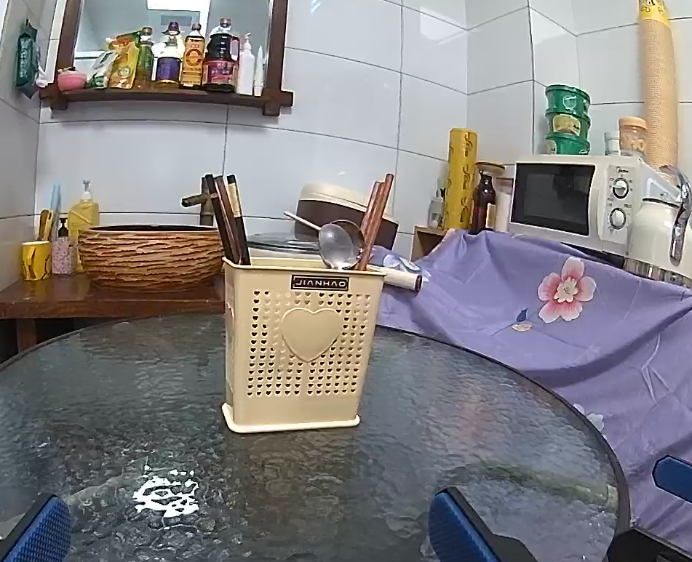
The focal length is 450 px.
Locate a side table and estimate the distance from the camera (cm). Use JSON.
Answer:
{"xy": [49, 301], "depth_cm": 80.7}

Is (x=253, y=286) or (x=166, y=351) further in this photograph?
(x=166, y=351)

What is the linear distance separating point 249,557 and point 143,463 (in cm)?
13.6

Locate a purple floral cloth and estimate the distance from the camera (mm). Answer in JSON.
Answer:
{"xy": [616, 326], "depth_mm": 792}

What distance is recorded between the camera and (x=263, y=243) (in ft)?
3.424

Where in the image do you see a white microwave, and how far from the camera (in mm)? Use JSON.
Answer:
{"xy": [573, 203], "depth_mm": 1073}

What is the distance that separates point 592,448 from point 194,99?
1309 mm

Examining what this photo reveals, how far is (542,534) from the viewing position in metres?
0.295

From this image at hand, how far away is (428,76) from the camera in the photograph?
5.134 ft

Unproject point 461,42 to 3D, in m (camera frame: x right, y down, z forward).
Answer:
(0.509, -0.978, 1.597)

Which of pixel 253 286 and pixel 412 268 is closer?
pixel 253 286

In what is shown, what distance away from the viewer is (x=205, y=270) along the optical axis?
3.353 ft

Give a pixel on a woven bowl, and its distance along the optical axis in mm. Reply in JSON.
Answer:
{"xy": [150, 254], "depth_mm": 904}

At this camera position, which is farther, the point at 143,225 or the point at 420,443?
the point at 143,225

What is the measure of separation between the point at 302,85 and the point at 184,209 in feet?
1.890

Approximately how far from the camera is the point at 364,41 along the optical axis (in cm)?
145.6

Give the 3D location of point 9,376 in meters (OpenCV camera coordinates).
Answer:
(-0.407, 0.102, 0.423)

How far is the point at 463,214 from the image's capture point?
57.13 inches

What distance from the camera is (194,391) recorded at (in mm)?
470

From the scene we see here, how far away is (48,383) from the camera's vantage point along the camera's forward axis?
16.72 inches

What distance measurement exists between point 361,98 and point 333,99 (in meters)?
0.103
